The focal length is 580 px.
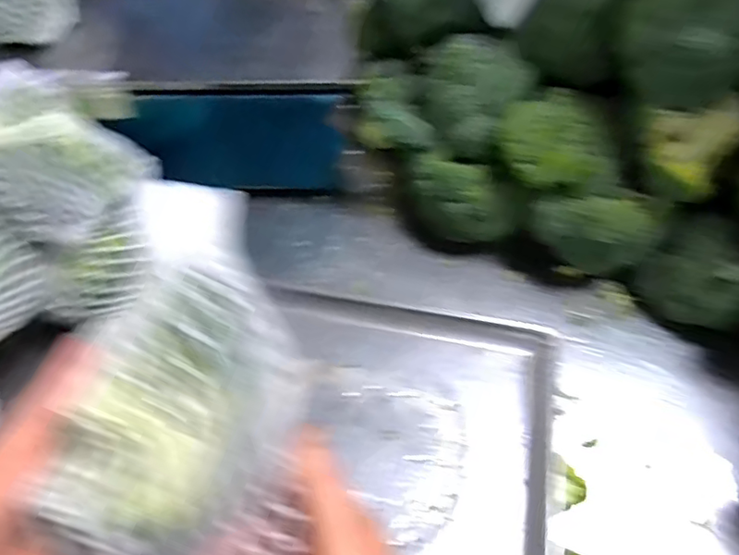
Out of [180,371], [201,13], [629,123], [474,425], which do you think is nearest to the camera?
[180,371]

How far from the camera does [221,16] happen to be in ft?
2.000

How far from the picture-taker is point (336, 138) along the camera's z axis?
2.105ft

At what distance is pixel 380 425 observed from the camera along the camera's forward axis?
44.2cm

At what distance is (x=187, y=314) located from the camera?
0.240 metres

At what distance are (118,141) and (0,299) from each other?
16.8 centimetres

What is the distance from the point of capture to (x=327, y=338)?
48.0 centimetres

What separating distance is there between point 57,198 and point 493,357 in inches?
14.93

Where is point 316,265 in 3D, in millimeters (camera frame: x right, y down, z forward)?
(-60, -14, 646)

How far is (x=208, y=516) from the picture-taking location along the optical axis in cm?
25.0

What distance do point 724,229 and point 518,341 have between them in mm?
247

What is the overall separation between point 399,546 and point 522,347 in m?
0.177

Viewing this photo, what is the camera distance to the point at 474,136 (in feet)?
1.851

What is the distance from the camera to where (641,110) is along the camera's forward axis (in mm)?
543

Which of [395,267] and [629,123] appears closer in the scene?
[629,123]

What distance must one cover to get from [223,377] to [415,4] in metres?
0.514

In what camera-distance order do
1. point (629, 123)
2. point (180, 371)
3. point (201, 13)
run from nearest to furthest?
point (180, 371)
point (629, 123)
point (201, 13)

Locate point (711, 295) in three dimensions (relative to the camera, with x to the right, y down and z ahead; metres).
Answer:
(0.328, 0.017, 0.561)

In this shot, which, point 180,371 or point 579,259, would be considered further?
point 579,259

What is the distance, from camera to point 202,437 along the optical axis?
243 millimetres

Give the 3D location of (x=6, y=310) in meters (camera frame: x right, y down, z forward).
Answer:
(-0.301, 0.027, 0.473)

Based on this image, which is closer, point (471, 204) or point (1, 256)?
point (1, 256)

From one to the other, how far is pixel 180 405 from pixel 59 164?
31.9 cm
